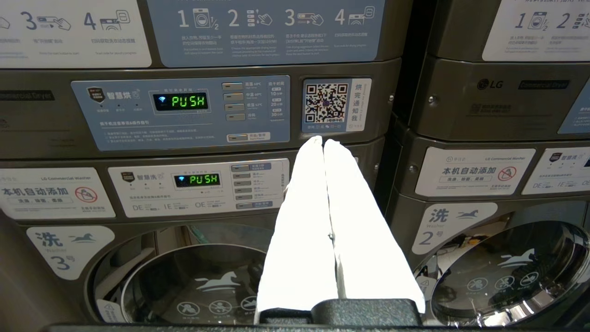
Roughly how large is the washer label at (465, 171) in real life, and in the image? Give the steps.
Real size ≈ 19.2 cm
Opposite edges: (420, 171), (523, 173)
Size in pixels = √((523 − 420)² + (173 − 171)²) = 103 px
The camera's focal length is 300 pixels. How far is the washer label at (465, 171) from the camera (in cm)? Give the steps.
Distance from the camera = focal length × real size / size in pixels = 300 × 19.2 / 103 = 55.9 cm
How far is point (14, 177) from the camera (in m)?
0.470
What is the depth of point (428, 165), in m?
0.540
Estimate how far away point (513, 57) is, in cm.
42.6
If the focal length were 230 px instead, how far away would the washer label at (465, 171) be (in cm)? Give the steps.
Distance from the camera = focal length × real size / size in pixels = 230 × 19.2 / 103 = 42.9 cm
